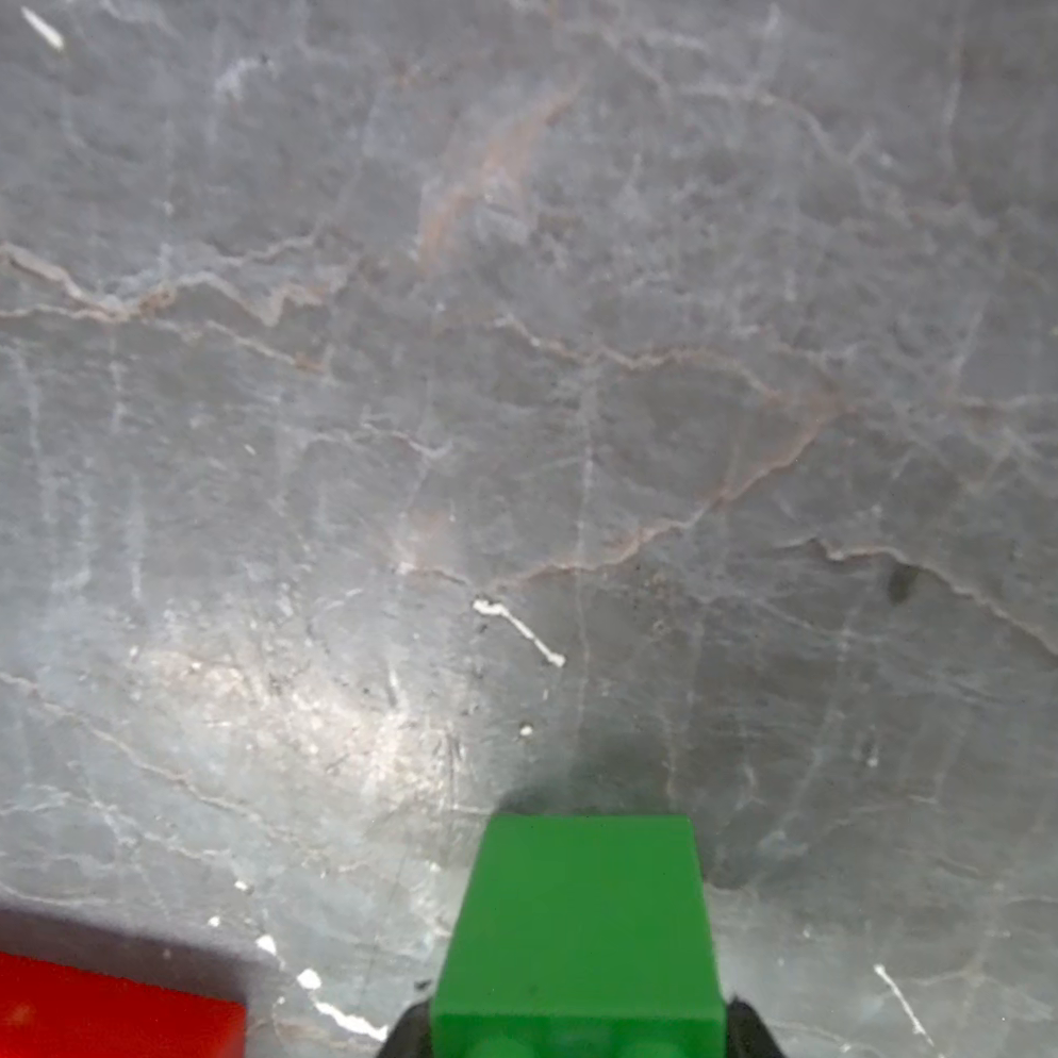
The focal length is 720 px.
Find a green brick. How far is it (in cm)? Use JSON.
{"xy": [576, 1004], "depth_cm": 7.8}
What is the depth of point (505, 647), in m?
0.105
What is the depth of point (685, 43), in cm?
8.4
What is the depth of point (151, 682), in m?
0.110
